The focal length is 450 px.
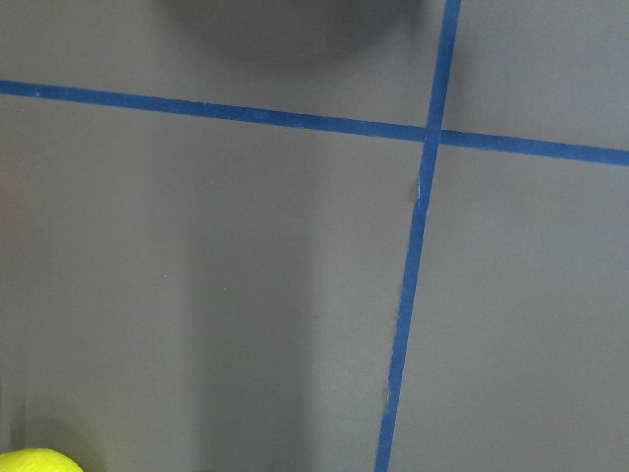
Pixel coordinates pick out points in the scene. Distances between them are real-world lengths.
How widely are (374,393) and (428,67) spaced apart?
0.235m

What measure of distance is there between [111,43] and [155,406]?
27.2cm

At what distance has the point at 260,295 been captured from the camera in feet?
1.100

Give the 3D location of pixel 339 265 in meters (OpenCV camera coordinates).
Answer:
(0.017, 0.022, 0.328)

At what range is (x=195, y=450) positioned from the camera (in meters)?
0.352

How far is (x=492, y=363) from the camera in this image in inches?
12.82

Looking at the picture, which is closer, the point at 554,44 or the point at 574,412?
the point at 554,44

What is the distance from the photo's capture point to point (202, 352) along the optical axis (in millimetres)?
344

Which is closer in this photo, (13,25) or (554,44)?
(554,44)

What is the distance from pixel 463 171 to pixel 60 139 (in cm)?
29.3

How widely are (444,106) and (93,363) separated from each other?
12.73 inches

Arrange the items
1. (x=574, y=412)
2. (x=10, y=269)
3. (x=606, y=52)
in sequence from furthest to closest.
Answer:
1. (x=10, y=269)
2. (x=574, y=412)
3. (x=606, y=52)

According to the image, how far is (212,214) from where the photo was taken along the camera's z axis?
332mm

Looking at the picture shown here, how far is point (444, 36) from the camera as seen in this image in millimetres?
306

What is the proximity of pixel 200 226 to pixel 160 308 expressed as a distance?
0.070m

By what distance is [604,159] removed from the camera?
1.001 feet

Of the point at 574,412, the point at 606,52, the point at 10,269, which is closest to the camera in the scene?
the point at 606,52

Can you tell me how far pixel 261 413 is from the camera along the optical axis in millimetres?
345

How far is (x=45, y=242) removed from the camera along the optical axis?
346 millimetres

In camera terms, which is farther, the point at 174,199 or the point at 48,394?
the point at 48,394

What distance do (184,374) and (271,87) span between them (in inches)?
8.78

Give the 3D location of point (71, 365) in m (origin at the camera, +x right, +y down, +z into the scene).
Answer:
(-0.191, 0.102, 0.354)

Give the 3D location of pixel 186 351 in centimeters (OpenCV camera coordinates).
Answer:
(-9.8, 8.9, 34.5)
